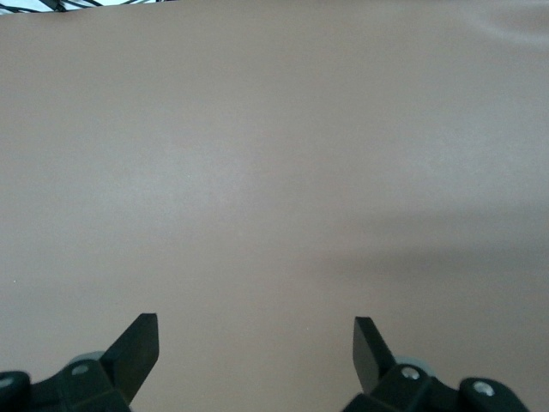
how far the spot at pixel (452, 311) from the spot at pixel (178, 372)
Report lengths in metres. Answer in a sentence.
The distance is about 0.51 m.
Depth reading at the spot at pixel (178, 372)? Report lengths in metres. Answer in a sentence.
I'd say 0.61 m.
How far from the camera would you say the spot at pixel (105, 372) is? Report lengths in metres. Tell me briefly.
0.11 m or so.
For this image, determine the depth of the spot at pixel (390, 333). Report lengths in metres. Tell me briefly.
0.60 m from the camera.
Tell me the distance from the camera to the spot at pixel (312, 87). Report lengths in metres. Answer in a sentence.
It's 0.58 m away.
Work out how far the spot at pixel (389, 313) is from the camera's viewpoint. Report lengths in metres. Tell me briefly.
Maybe 0.59 m.
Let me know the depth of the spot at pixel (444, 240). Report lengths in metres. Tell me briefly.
Estimated at 0.59 m.
